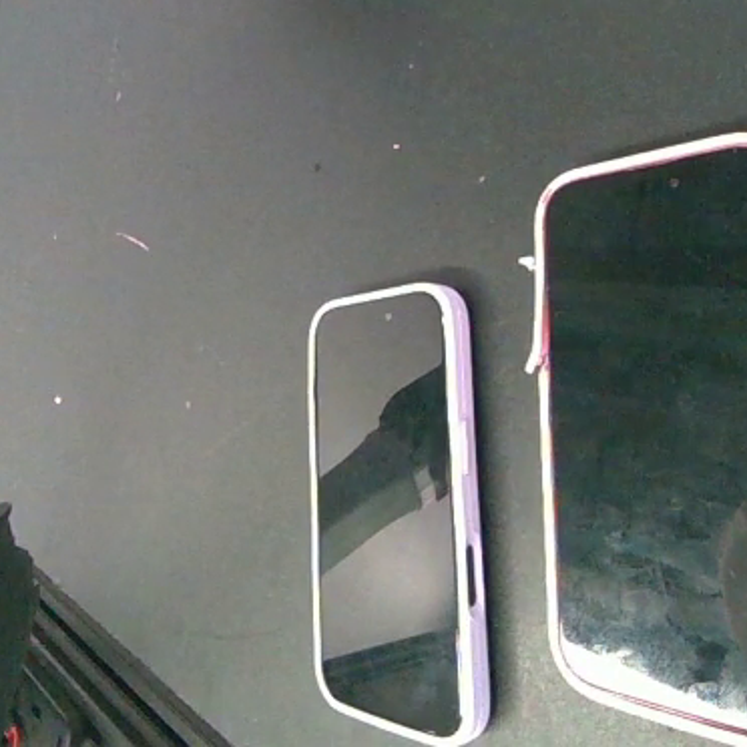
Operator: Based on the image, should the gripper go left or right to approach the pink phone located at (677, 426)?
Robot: right
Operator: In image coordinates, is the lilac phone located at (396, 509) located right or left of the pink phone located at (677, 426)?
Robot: left
